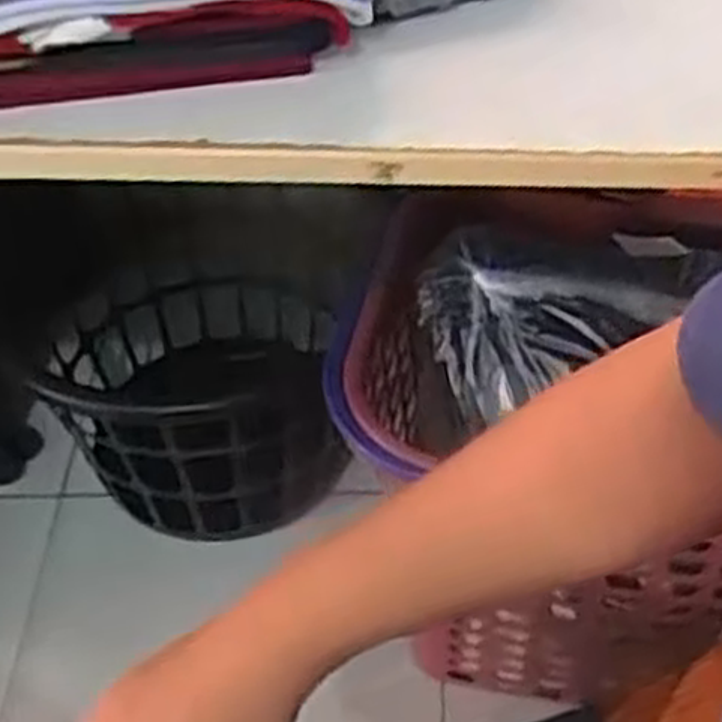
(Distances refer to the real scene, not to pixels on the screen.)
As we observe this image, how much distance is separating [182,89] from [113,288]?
2.192 feet

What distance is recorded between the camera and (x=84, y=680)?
3.700ft

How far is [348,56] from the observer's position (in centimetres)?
55.7

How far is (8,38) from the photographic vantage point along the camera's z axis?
51.4 centimetres

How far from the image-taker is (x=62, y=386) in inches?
36.63

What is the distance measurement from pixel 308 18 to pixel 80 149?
0.396ft

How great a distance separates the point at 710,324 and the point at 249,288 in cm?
91.6

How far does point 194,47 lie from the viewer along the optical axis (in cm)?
53.1

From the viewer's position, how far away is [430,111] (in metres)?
0.56

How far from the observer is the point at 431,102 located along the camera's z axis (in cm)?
56.1

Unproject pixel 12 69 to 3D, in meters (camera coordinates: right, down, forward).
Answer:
(-0.154, -0.131, 0.524)

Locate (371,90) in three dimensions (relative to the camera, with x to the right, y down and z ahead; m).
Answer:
(0.006, -0.133, 0.557)

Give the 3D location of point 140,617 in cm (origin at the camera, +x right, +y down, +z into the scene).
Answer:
(-21.2, 25.0, 115.3)

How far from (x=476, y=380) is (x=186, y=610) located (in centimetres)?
49.2

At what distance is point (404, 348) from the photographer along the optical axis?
976 mm

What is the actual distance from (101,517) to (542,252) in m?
0.58

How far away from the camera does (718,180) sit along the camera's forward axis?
0.51 m
